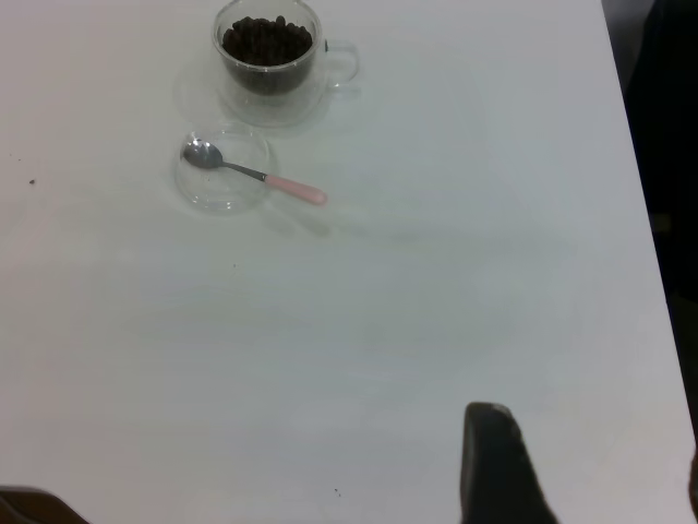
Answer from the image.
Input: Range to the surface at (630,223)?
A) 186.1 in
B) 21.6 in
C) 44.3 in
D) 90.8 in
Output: B
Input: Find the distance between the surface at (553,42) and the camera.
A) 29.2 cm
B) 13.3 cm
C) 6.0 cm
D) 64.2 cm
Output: D
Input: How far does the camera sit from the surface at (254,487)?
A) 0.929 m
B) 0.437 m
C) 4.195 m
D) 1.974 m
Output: B
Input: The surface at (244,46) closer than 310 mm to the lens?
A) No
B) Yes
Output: A
